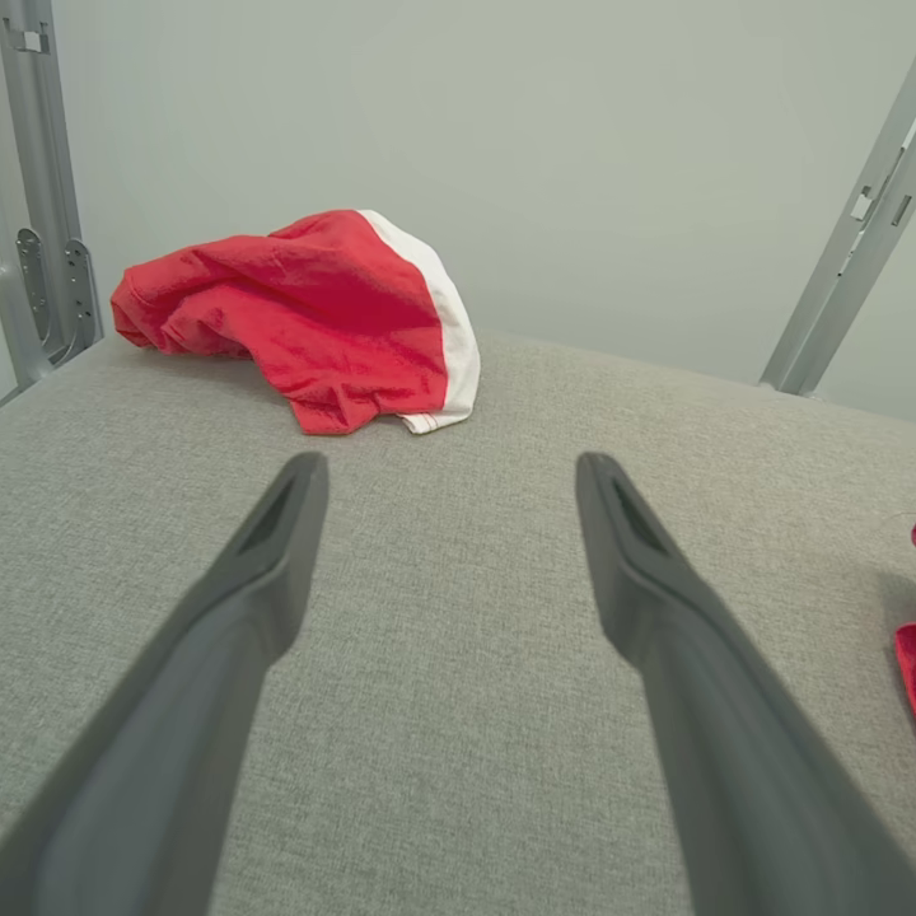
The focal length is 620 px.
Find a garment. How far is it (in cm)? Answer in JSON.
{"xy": [322, 300], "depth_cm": 37.5}
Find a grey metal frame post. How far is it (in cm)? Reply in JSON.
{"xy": [814, 335], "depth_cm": 79.2}
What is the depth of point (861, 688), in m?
0.260
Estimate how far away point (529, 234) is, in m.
0.777
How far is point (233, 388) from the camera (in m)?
0.385
